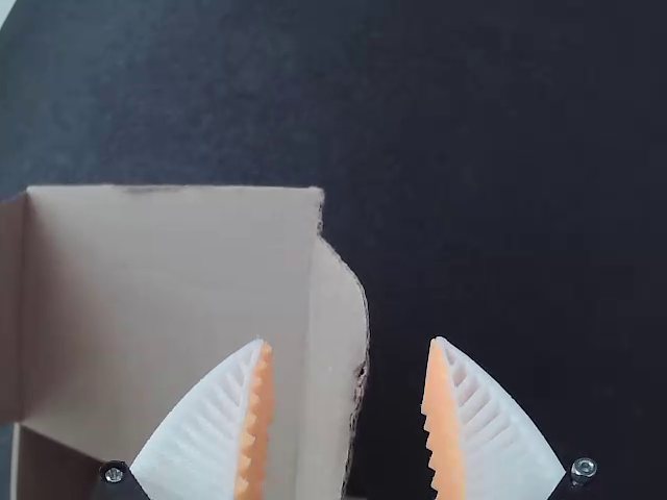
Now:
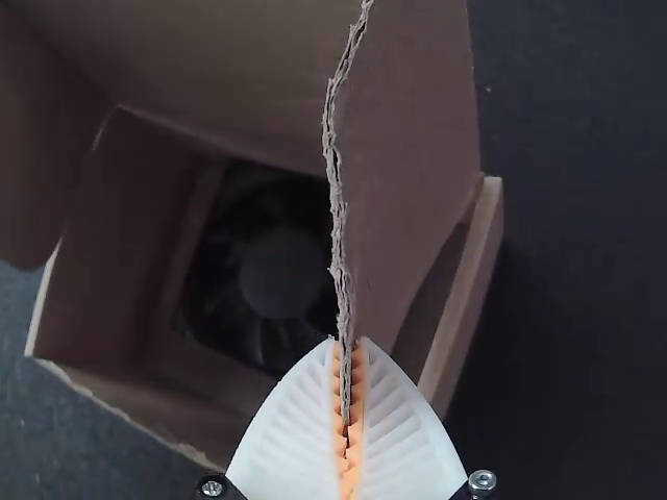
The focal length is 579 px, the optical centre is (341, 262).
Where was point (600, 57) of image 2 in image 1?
[464, 294]
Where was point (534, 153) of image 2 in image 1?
[394, 419]
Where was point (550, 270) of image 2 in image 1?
out of view
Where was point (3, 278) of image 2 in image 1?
out of view
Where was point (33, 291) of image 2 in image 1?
out of view
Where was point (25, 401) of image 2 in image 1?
out of view
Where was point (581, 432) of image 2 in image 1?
out of view
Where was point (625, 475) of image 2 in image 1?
out of view
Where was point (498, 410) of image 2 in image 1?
out of view
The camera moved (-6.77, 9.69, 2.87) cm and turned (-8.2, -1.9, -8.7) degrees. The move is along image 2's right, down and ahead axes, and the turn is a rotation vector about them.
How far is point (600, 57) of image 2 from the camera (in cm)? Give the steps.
Match in image 1: (464, 294)
Lens distortion: too large to triangulate
Depth ≈ 26.3 cm
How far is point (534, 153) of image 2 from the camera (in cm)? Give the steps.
Match in image 1: (394, 419)
Lens distortion: too large to triangulate
Depth ≈ 26.5 cm
